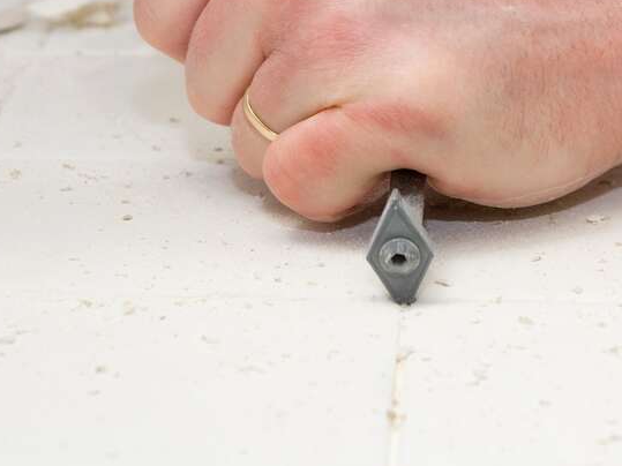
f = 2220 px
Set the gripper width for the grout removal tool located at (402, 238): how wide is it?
Around 13 millimeters, I'd say.
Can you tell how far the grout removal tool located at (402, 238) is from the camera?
Approximately 490 millimeters.
